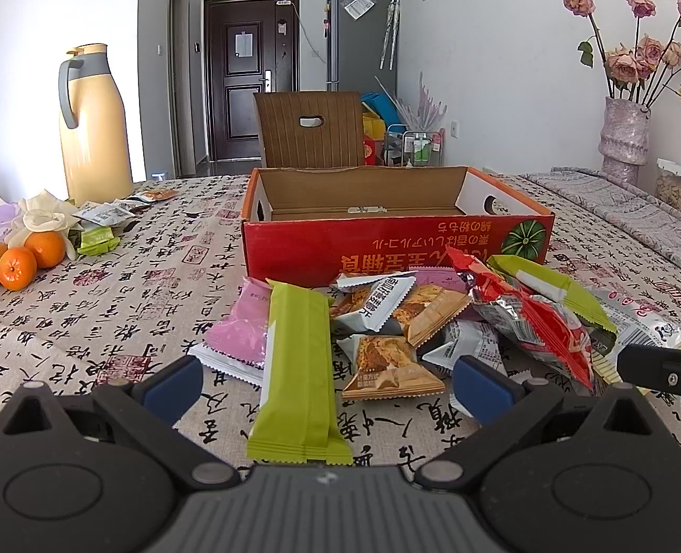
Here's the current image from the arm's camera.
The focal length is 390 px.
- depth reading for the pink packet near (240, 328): 26 cm
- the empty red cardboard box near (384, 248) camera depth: 37 cm
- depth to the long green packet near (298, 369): 23 cm
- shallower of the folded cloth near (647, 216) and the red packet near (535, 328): the red packet
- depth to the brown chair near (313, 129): 130 cm
